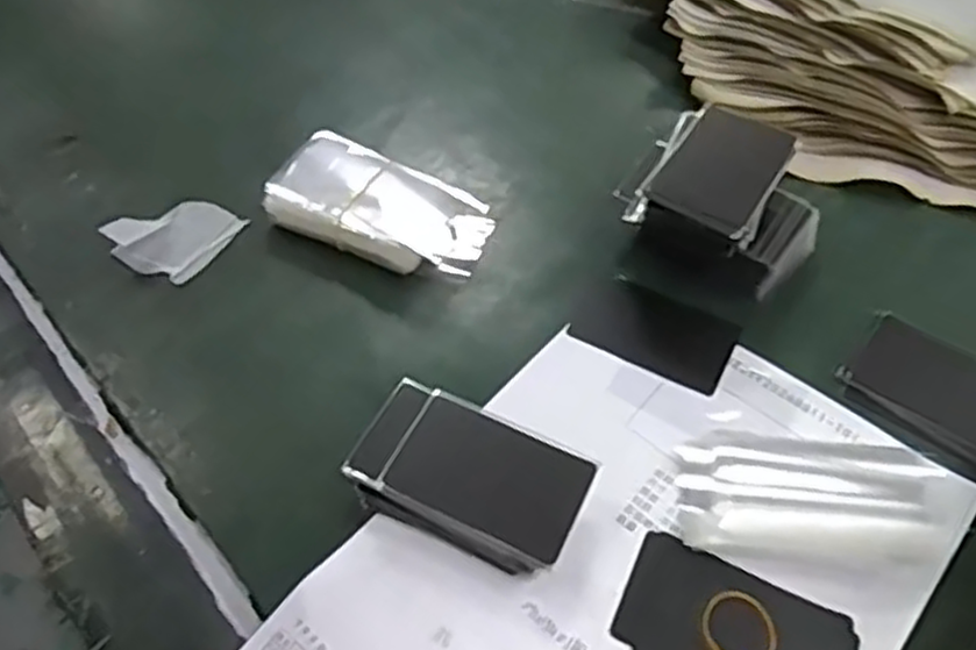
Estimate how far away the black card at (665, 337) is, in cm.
48.5
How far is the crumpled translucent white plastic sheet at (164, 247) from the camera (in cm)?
52.2
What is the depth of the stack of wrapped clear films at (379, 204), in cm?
52.9
